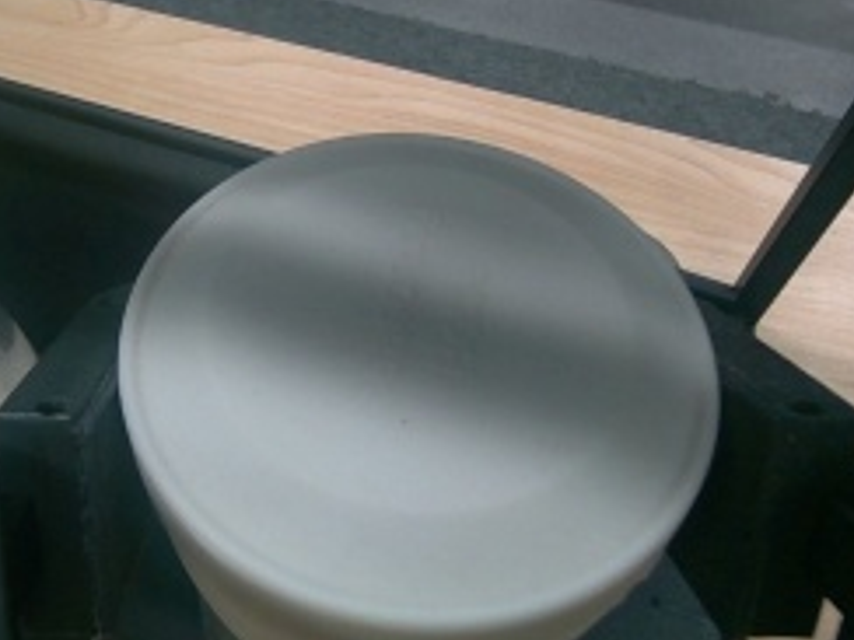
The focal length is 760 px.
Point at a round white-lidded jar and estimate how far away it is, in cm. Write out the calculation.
Pixel: (421, 379)
Opposite edges: (127, 417), (715, 417)
Size in pixels = 715 - 127 = 588 px
True size ≈ 5.4 cm
Depth = focal length × true size / size in pixels = 760 × 5.4 / 588 = 7.0 cm
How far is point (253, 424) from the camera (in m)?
0.07
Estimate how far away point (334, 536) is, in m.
0.06
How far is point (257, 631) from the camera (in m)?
0.07
